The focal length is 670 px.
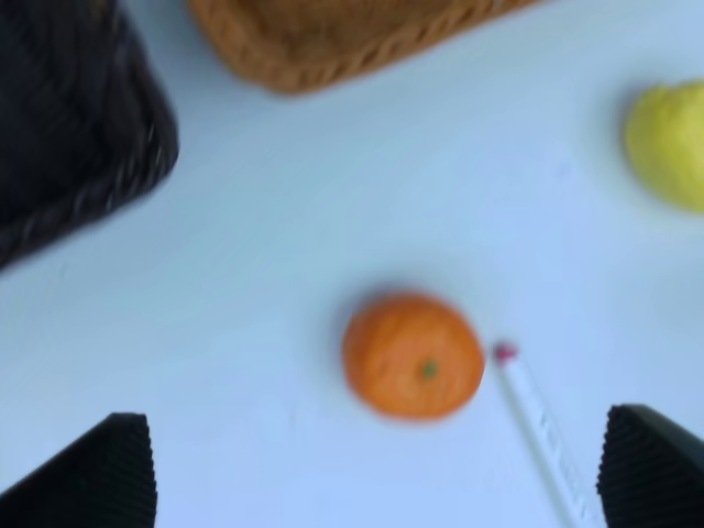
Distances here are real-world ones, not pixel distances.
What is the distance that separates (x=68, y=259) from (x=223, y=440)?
0.419 feet

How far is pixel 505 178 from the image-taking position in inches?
15.35

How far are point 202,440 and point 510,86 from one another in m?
0.26

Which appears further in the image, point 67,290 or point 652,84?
point 652,84

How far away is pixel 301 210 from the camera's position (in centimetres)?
37.0

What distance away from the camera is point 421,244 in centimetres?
38.3

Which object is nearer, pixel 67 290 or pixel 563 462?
pixel 67 290

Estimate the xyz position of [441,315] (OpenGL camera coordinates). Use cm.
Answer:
(4.8, -2.8, -34.9)

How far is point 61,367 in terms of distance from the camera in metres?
0.35

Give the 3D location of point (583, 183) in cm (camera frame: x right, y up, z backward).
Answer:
(13.8, 4.6, -39.9)

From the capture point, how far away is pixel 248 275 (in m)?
0.37

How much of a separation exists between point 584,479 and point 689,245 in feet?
0.51

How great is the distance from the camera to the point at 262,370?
1.223ft

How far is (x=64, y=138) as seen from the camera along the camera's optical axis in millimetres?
338

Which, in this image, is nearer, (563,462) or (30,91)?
(30,91)

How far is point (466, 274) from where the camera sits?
0.39m

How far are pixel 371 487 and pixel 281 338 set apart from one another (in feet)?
0.34

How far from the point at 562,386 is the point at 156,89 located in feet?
0.94

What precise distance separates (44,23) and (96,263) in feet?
0.39

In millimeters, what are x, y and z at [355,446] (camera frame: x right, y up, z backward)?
(3, -106, -385)

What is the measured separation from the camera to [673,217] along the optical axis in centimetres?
41.1
